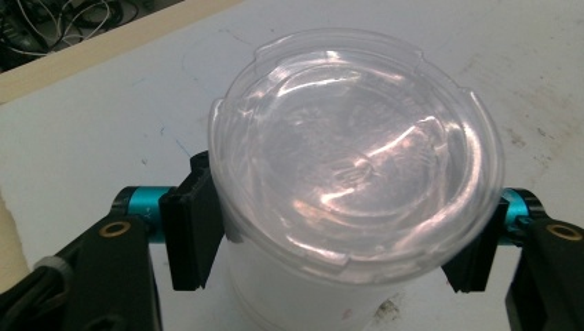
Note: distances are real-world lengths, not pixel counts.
- Distance between point (58, 26) and point (284, 26) please
Tell me briefly.
- Around 1281 millimetres.
- What distance is point (58, 26) from the camera at? Answer in a sentence.
- That's 1166 millimetres.
- What is the depth value of point (551, 138)? Answer in a sentence.
- I'd estimate 291 millimetres.
- Taking depth into account, what's the distance between point (551, 138) and point (193, 308)? Answer in a sentence.
- It comes to 355 millimetres.
- which one is more distant point (513, 304) or point (141, 134)
Tell me briefly.
- point (141, 134)
- Can you see whether point (193, 308) or point (284, 26) is farther from the camera? Answer in a sentence.
- Point (284, 26) is more distant.
- how far is point (477, 279) from point (141, 134) in real life
Tell me briefly.
- About 266 millimetres apart.
- Point (477, 279) closer than 40 millimetres to the lens? (yes/no)
- no
